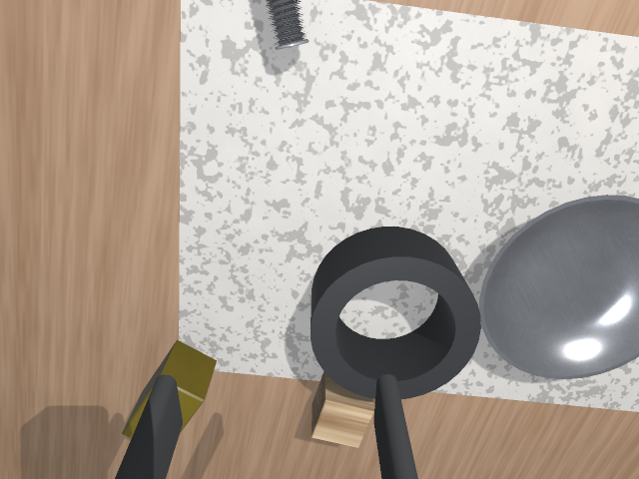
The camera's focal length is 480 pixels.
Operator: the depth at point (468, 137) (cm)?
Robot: 30.3 cm
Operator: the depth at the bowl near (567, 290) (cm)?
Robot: 34.3 cm
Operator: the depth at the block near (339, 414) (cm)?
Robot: 34.6 cm
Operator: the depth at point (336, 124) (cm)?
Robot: 30.0 cm
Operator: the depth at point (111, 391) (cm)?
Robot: 38.4 cm
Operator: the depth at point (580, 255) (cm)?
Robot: 33.2 cm
